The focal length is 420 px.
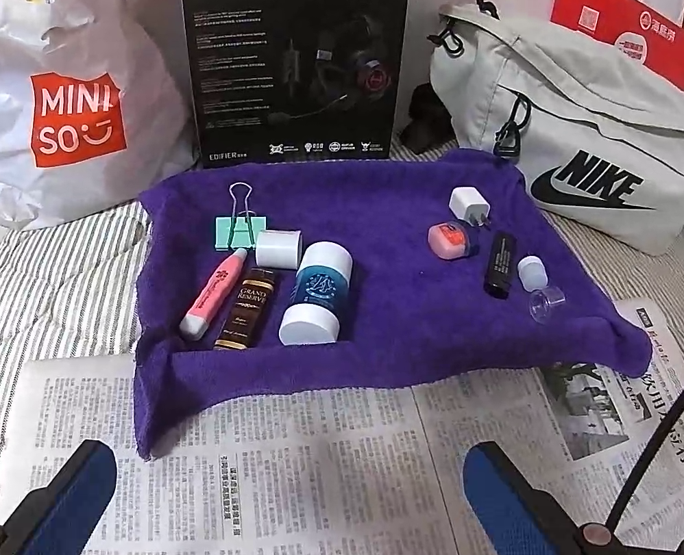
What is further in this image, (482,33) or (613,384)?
(482,33)

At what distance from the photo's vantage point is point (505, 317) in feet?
1.008

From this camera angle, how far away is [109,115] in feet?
0.938

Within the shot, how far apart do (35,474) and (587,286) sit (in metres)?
0.416

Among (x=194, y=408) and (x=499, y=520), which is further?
(x=194, y=408)

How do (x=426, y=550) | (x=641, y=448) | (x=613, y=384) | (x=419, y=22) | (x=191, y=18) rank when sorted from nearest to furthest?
(x=426, y=550), (x=641, y=448), (x=613, y=384), (x=191, y=18), (x=419, y=22)

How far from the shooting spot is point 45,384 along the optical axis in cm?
23.0

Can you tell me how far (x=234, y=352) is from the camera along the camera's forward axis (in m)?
0.228

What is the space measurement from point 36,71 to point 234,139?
8.53 inches

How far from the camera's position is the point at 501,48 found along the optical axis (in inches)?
13.50

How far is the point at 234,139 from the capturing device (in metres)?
0.419

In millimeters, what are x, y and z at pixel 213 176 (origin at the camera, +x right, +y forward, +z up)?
(-114, 361, 93)

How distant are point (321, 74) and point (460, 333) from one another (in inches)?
11.33

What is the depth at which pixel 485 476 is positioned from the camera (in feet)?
0.318

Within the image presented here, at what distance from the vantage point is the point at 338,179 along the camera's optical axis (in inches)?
15.18

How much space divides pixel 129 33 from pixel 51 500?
0.334 meters

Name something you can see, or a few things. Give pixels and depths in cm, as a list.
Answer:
- charger (470, 206): 36.9 cm
- pink case (449, 241): 33.6 cm
- brown box (247, 308): 27.9 cm
- blue bottle (319, 295): 26.0 cm
- newspaper (297, 534): 18.9 cm
- small vial (534, 272): 32.1 cm

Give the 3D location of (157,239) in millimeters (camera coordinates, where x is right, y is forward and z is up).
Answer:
(-138, 297, 31)
